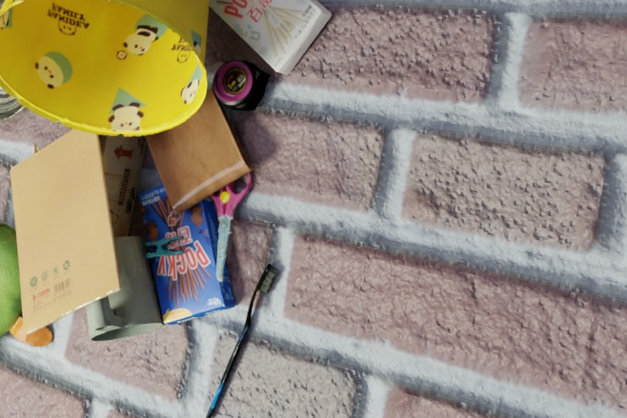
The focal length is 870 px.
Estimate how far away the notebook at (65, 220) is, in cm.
97.4
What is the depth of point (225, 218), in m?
0.95
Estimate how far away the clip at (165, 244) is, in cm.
98.5
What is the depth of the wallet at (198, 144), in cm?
98.5
